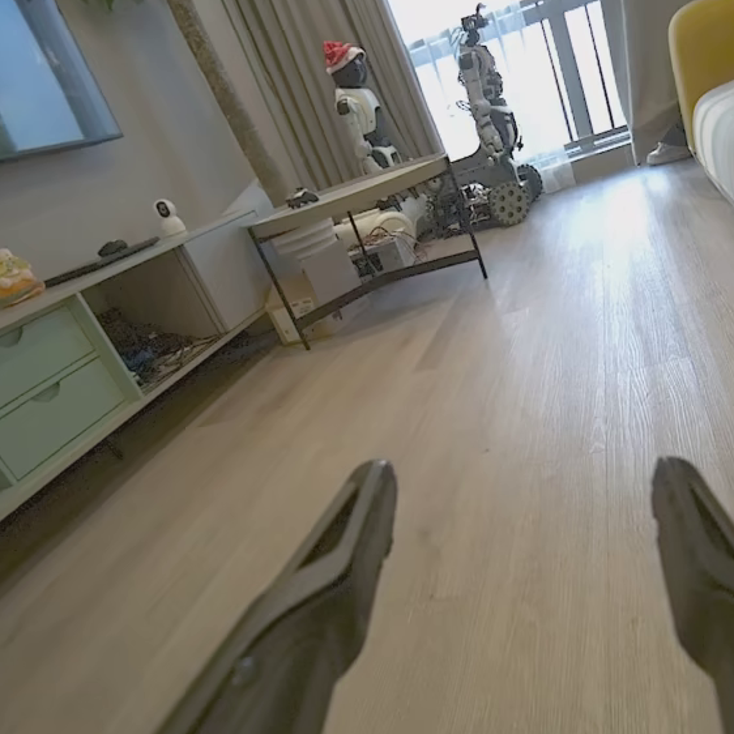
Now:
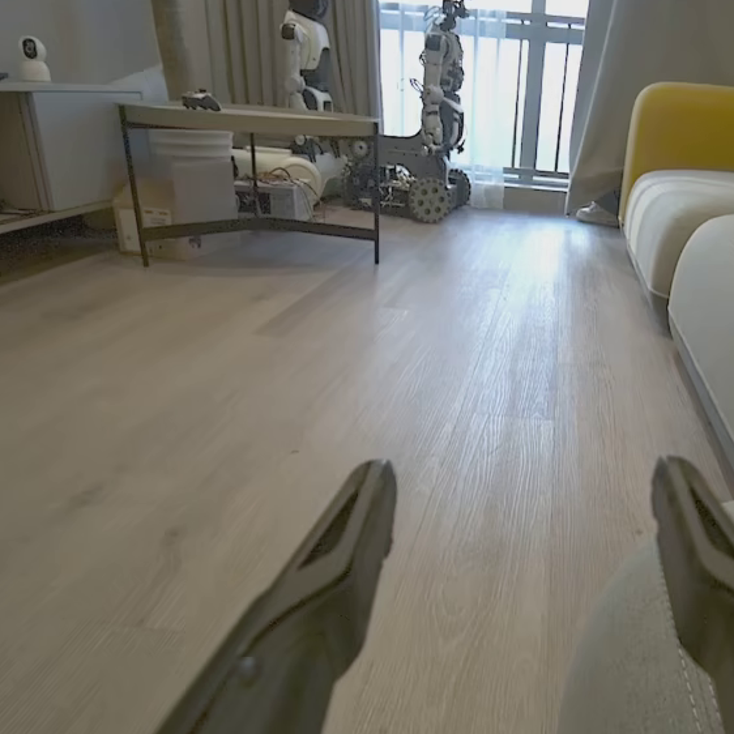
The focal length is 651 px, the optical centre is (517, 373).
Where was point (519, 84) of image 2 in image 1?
[552, 62]
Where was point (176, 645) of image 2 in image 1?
[462, 606]
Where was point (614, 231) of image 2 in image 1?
[689, 163]
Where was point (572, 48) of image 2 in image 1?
[591, 7]
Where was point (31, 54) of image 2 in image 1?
[165, 213]
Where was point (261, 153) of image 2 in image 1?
[358, 220]
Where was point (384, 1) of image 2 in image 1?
[410, 43]
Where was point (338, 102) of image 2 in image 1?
[402, 149]
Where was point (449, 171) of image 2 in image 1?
[517, 170]
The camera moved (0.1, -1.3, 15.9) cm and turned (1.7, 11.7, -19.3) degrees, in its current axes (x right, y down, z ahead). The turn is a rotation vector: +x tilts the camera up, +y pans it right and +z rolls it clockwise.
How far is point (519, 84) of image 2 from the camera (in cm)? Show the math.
In image 1: (552, 62)
Lens distortion: small
Corrected for the turn = (552, 62) rotated by (-1.7, -11.7, 19.3) degrees = (518, 93)
Parallax in y = 93 − 84 = 9 px, too small to triangulate
Estimated depth ≈ 357.1 cm
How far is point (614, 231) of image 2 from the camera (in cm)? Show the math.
In image 1: (689, 163)
Lens distortion: small
Corrected for the turn = (689, 163) rotated by (-1.7, -11.7, 19.3) degrees = (607, 235)
Parallax in x = 607 − 614 = -7 px, too small to triangulate
Estimated depth ≈ 313.4 cm
